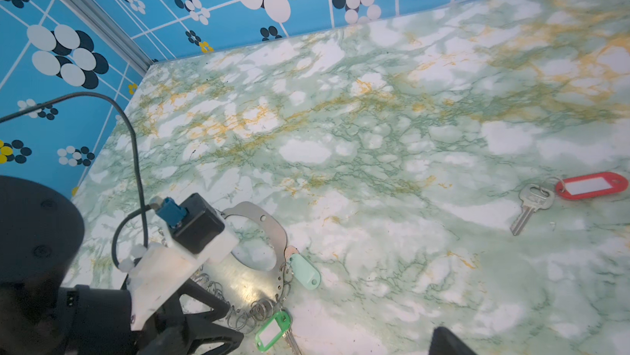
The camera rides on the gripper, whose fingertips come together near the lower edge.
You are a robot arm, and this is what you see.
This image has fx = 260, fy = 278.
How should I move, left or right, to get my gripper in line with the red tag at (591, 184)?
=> To reach the red tag at (591, 184), the hand has to go right.
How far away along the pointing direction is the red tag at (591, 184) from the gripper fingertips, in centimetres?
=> Along the gripper's pointing direction, the red tag at (591, 184) lies ahead of the fingertips by 14.9 cm.
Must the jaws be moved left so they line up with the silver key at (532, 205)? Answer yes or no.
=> No
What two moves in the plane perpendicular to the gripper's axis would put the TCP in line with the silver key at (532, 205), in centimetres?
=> To line the gripper up with the silver key at (532, 205) in its own frame, it should move 21.8 cm to the right and 3.3 cm down.
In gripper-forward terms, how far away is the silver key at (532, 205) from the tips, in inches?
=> In the pointing direction, the distance still to close between the jaws and the silver key at (532, 205) is 5.9 in.
